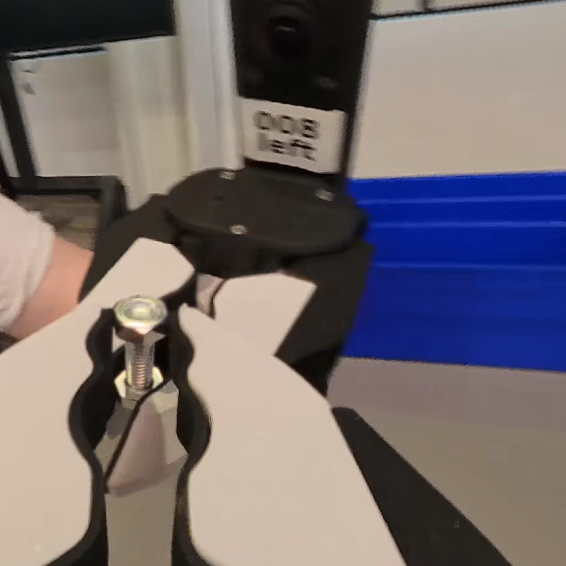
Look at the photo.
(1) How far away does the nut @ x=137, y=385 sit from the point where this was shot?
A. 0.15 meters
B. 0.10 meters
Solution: A
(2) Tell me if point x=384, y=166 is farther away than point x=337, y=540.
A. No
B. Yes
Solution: B
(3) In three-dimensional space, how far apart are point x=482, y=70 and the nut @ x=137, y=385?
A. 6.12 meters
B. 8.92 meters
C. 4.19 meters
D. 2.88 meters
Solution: D
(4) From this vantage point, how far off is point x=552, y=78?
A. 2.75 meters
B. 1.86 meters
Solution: A
